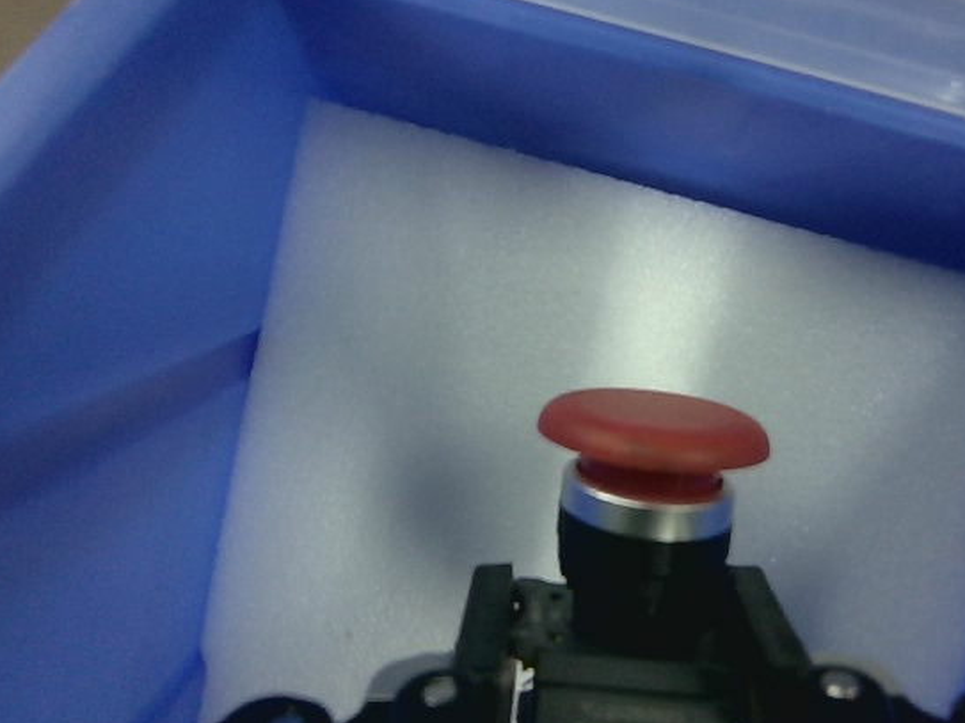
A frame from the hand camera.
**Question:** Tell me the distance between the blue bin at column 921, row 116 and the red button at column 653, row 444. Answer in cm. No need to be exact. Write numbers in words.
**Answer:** seven centimetres

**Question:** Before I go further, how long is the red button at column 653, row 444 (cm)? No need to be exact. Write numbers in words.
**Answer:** four centimetres

